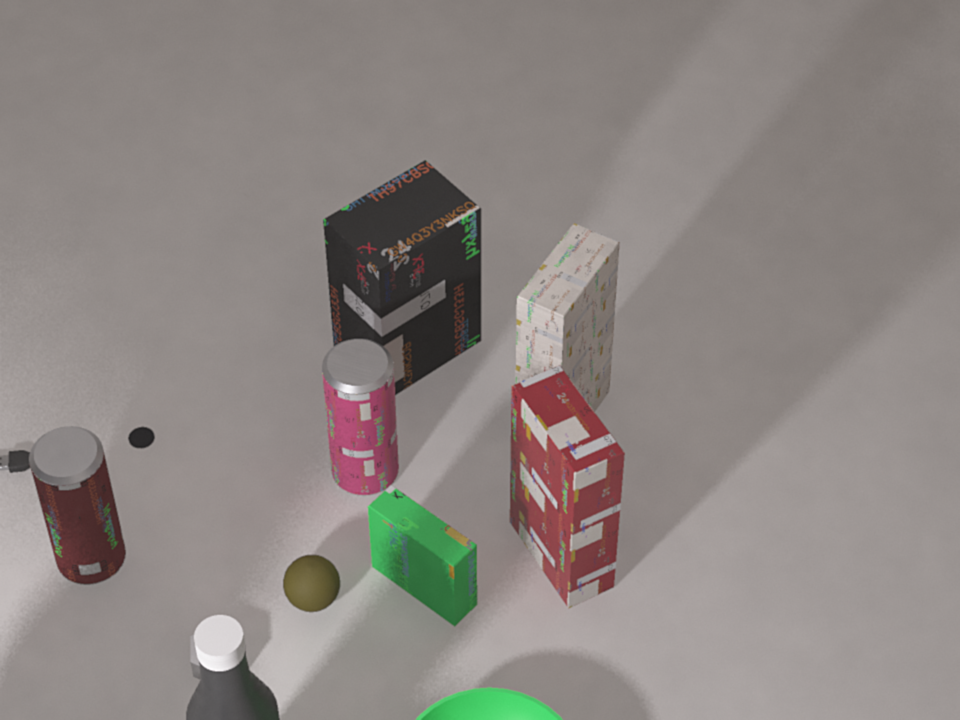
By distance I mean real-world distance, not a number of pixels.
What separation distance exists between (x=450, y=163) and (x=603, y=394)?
0.980 feet

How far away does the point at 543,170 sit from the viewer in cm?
191.7

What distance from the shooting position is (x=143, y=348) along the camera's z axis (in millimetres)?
1786

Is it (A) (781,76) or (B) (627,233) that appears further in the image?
(A) (781,76)

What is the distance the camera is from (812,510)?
5.508 feet

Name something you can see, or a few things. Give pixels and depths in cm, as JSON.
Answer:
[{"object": "coin", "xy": [141, 437], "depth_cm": 172.4}, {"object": "can", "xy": [361, 416], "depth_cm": 160.8}]

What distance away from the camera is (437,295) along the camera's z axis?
170.3 cm

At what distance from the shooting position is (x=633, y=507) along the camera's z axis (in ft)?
5.515

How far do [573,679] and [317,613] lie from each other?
198 millimetres

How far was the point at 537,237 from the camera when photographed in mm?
1865

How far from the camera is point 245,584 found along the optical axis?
163.6 cm

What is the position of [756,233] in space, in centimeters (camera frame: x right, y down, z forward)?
(23.8, -10.9, 186.8)

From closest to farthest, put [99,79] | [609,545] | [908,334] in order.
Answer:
[609,545], [908,334], [99,79]

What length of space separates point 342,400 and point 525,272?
0.979 feet

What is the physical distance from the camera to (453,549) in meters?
1.559

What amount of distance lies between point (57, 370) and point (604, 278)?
0.469 m

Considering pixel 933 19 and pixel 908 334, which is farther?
pixel 933 19

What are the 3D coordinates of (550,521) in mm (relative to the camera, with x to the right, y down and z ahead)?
(51, 118, 1580)
